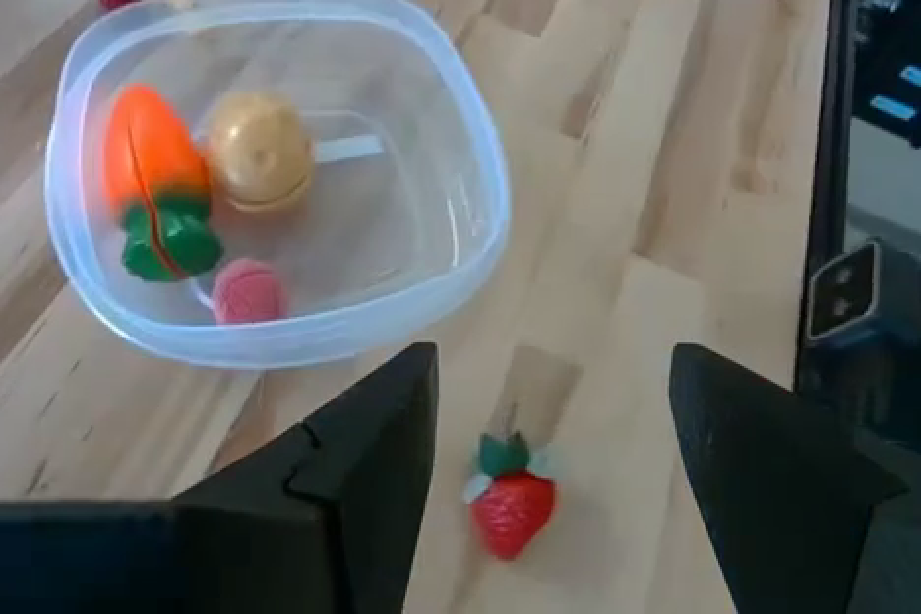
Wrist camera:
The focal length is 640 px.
Input: If image x increased to the left instead, would the x of the orange carrot at pixel (150, 152) minus the x of the red strawberry at pixel (510, 506) be positive or negative?
Output: positive
Input: Which side of the red strawberry at pixel (510, 506), left or right from the camera's view, can a gripper come in from sideways with no risk of bumping the orange carrot at pixel (150, 152)?
Output: right
